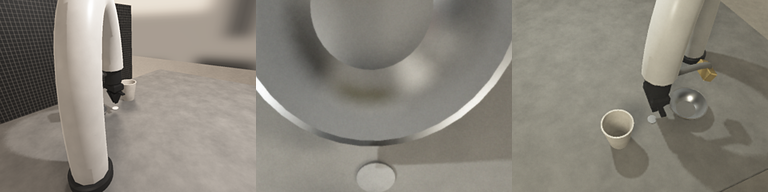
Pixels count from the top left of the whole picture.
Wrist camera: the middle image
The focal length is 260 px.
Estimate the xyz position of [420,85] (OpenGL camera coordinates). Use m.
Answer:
(0.016, 0.005, -0.121)

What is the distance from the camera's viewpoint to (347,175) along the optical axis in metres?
0.156

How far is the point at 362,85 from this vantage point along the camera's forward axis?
0.123 m

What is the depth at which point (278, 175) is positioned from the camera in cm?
15.2

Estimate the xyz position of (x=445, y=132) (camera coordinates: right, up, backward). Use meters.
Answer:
(0.034, -0.021, -0.149)

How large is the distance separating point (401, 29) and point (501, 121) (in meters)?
0.077

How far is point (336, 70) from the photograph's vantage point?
121 mm

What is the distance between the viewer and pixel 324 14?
0.113 m

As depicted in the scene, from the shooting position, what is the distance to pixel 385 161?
15.4 centimetres

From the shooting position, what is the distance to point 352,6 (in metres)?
0.113

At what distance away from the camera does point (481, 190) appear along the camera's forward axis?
6.69 inches

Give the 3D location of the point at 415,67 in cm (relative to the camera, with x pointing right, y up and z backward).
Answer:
(1.4, 1.3, -12.3)

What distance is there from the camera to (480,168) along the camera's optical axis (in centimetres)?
16.2

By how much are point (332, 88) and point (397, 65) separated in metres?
0.032
